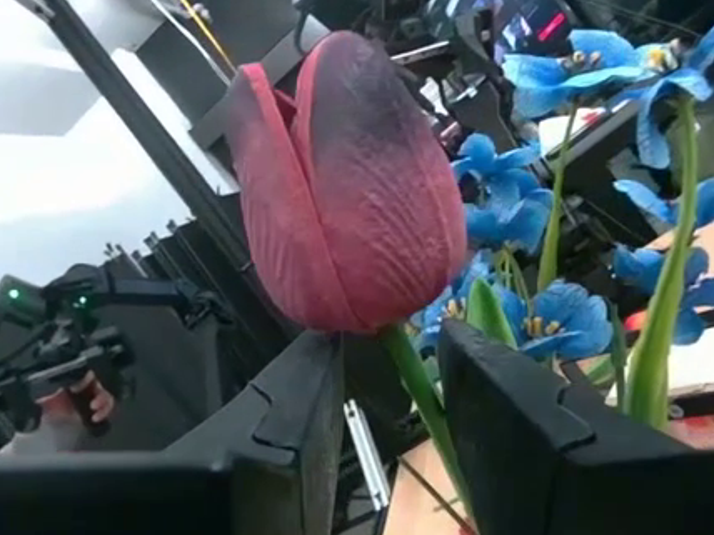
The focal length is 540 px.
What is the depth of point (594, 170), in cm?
108.2
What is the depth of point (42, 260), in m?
2.734
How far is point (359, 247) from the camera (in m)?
0.092
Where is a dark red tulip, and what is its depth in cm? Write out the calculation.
Location: (349, 192)
Opposite edges: (246, 221), (440, 151)
Size in pixels = sqrt((440 - 246)^2 + (221 - 151)^2) = 206 px
Real size ≈ 3.7 cm
Distance = focal length * real size / size in pixels = 540 * 3.7 / 206 = 9.7 cm
